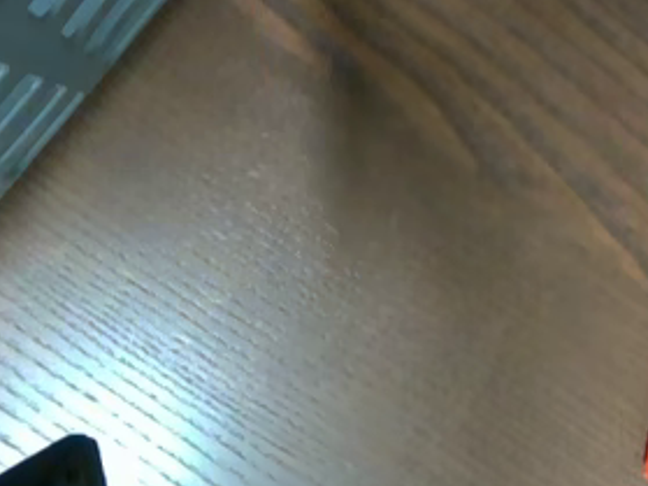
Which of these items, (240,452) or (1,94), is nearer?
(1,94)

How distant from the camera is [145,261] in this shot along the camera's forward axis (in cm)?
24.9

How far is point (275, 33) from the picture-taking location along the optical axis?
0.247 metres

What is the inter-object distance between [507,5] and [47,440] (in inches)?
8.12

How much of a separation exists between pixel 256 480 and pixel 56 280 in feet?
0.297

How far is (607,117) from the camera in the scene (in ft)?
0.824

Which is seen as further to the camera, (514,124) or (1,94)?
(514,124)

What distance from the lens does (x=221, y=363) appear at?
0.824 ft

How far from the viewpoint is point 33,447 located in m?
0.251

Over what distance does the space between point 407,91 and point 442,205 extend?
0.040 metres

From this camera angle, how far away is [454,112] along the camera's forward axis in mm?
250

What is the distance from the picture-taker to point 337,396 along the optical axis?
25.3cm

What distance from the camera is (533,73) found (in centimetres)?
25.0

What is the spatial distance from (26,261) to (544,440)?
0.180 metres

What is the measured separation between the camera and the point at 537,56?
0.819ft

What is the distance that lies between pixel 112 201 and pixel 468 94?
4.76 inches

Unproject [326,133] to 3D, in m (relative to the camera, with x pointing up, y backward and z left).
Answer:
(0.036, -0.249, -0.001)

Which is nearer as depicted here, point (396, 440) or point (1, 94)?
point (1, 94)

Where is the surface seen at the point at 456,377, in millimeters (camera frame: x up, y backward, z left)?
(-45, -253, -45)

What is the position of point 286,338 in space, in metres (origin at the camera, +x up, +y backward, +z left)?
(-0.031, -0.251, 0.011)

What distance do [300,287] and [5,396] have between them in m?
0.098
